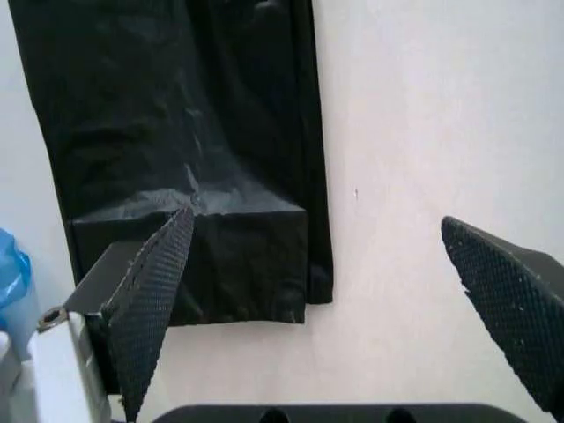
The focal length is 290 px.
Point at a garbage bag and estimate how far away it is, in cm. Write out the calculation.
Location: (174, 105)
Endpoints: (52, 169), (321, 148)
Span in the image = sqrt((321 - 52)^2 + (169 - 148)^2) = 270 px
Real span ≈ 33.6 cm
Depth = focal length * real span / span in the image = 290 * 33.6 / 270 = 36.1 cm
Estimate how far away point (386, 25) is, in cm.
32.8
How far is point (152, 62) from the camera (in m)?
0.338
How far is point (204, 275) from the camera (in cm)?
40.7
